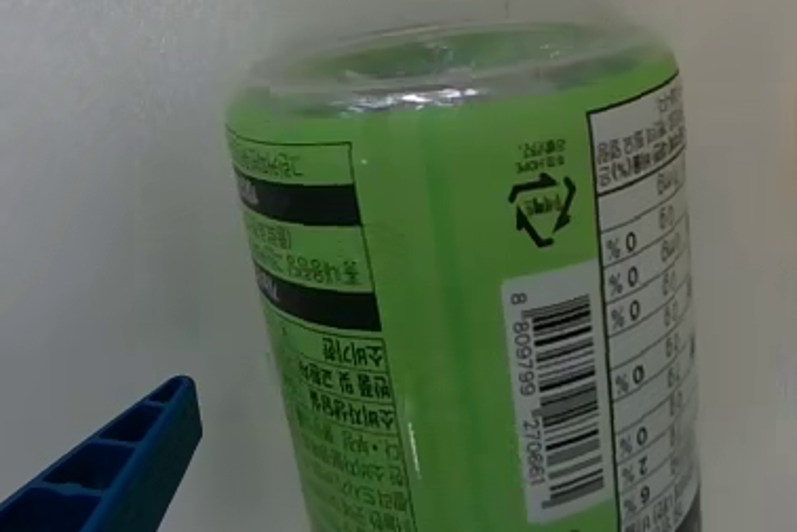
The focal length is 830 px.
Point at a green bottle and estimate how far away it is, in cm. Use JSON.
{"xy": [486, 402], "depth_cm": 9.8}
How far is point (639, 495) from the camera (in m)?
0.110
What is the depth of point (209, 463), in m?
0.156
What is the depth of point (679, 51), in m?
0.166
